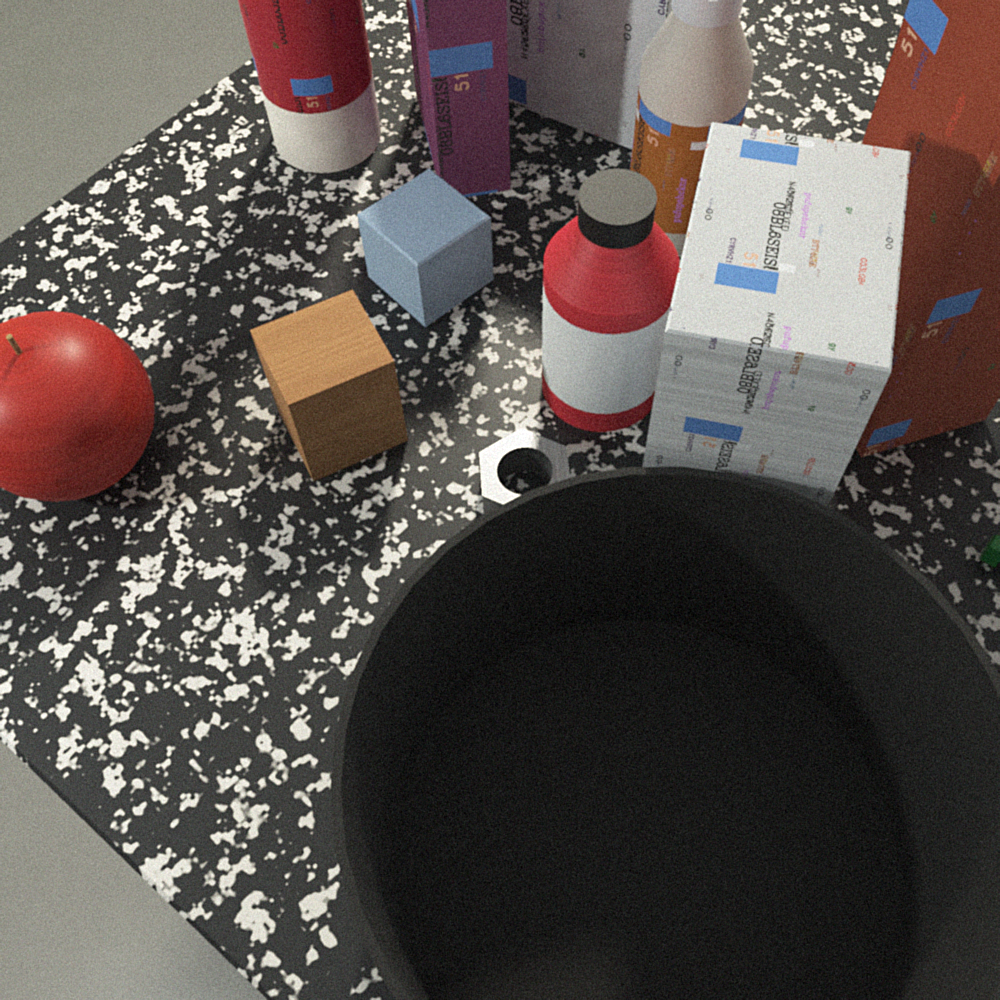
**Which has the larger distance to the camera, the surface at [463, 47] or the surface at [784, 730]?**
The surface at [463, 47].

**what's the gap in depth from the box at [781, 309] to the block at [332, 383]
[m]**
~0.132 metres.

**Tell me whether the bottle at [607, 304] is closer to the camera than the cube at [427, 246].**
Yep.

**Depth-wise, the surface at [479, 8] or the surface at [496, 546]: which comes first?**
The surface at [496, 546].

